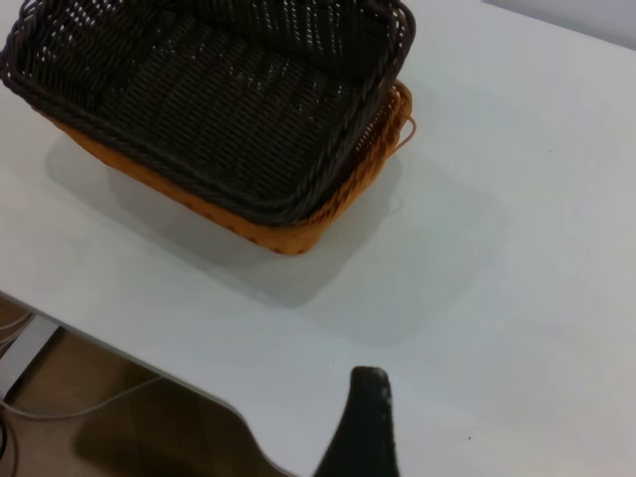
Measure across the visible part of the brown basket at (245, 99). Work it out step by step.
True size ≈ 26.1 cm
Edges: (42, 112), (376, 112)
Apparent size = 376 − 42 = 334 px
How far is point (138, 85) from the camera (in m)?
0.570
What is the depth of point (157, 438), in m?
1.382
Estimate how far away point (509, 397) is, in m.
0.485
